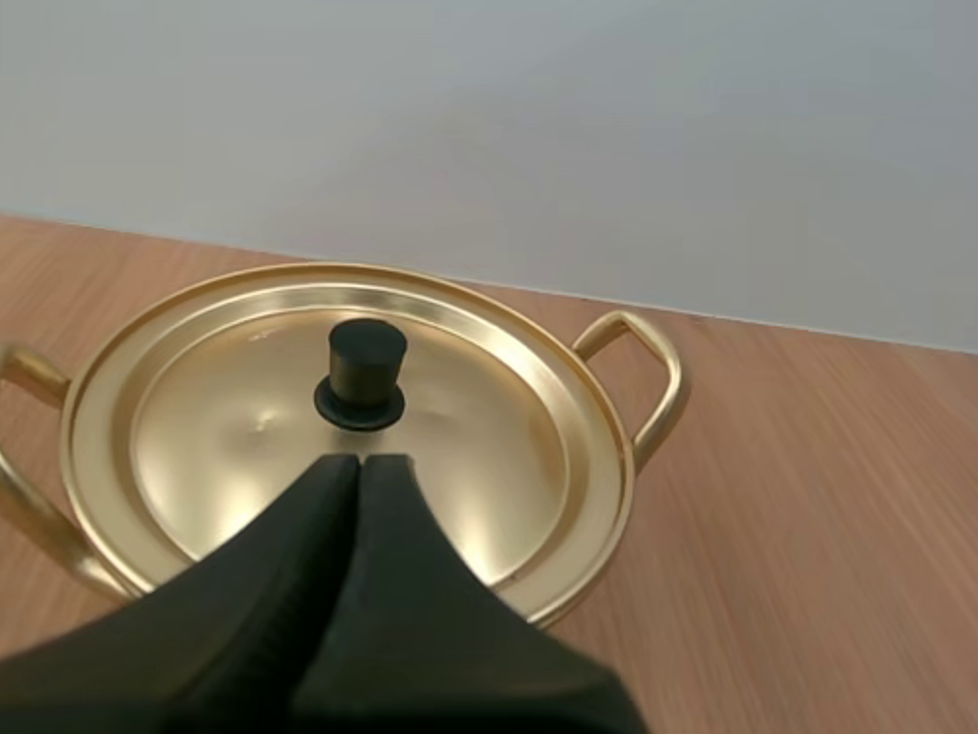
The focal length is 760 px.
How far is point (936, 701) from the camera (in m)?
0.263
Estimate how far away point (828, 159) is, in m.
0.408
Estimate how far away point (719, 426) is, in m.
0.372
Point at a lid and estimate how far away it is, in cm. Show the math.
Location: (241, 381)
Edges: (65, 413), (632, 458)
Size in the image = sqrt((632 - 65)^2 + (458 - 413)^2) = 569 px
Real size: about 16.7 cm
Depth = focal length * real size / size in the image = 760 * 16.7 / 569 = 22.3 cm
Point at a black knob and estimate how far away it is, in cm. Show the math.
Location: (358, 397)
Edges: (358, 430), (361, 319)
Size in the image = sqrt((361 - 358)^2 + (430 - 319)^2) = 111 px
Real size: about 3.2 cm
Depth = focal length * real size / size in the image = 760 * 3.2 / 111 = 21.9 cm
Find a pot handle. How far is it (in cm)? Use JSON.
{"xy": [18, 500], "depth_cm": 17.2}
